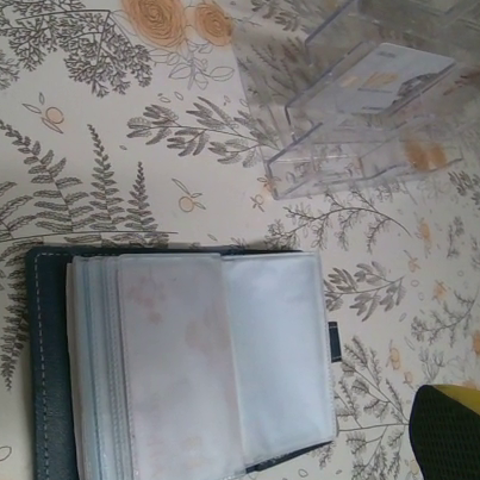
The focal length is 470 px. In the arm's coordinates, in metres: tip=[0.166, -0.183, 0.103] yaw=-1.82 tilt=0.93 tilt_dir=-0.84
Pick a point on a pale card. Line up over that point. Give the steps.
Pale card: at (392, 78)
Going straight down, the gripper lands at: (32, 394)
Offset right in the picture ≈ 0.165 m
Offset up in the picture ≈ 0.160 m
Picture right, in the arm's axes = (cos(yaw), sin(yaw)) = (cos(-1.82), sin(-1.82)) = (-0.247, -0.969)
Picture up, in the arm's axes = (-sin(yaw), cos(yaw)) = (0.969, -0.247)
Move = offset right × picture right + offset up × picture up = 0.165 × (-0.247, -0.969) + 0.160 × (0.969, -0.247) = (0.114, -0.199) m
New position = tip + move = (0.166, -0.183) + (0.114, -0.199) = (0.280, -0.382) m
Distance to move = √(0.114² + (-0.199)²) = 0.229 m
Lined up already (within 0.02 m)? 0.229 ≥ 0.02, so no
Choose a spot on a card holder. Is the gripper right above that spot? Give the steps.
Card holder: at (47, 393)
Going straight down, the gripper lands at: (32, 394)
Offset right in the picture ≈ 0.005 m
Offset up in the picture ≈ 0.000 m
Picture right, in the arm's axes = (cos(yaw), sin(yaw)) = (cos(-1.82), sin(-1.82)) = (-0.247, -0.969)
Picture up, in the arm's axes = (-sin(yaw), cos(yaw)) = (0.969, -0.247)
Move = offset right × picture right + offset up × picture up = 0.005 × (-0.247, -0.969) + 0.000 × (0.969, -0.247) = (-0.001, -0.005) m
New position = tip + move = (0.166, -0.183) + (-0.001, -0.005) = (0.165, -0.188) m
Distance to move = √((-0.001)² + (-0.005)²) = 0.005 m
Lined up (within 0.02 m)? 0.005 < 0.02, so yes
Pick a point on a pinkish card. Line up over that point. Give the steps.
Pinkish card: at (172, 369)
Going straight down, the gripper lands at: (32, 394)
Offset right in the picture ≈ 0.054 m
Offset up in the picture ≈ 0.008 m
Picture right, in the arm's axes = (cos(yaw), sin(yaw)) = (cos(-1.82), sin(-1.82)) = (-0.247, -0.969)
Picture up, in the arm's axes = (-sin(yaw), cos(yaw)) = (0.969, -0.247)
Move = offset right × picture right + offset up × picture up = 0.054 × (-0.247, -0.969) + 0.008 × (0.969, -0.247) = (-0.006, -0.054) m
New position = tip + move = (0.166, -0.183) + (-0.006, -0.054) = (0.160, -0.237) m
Distance to move = √((-0.006)² + (-0.054)²) = 0.054 m
Lined up already (within 0.02 m)? 0.054 ≥ 0.02, so no
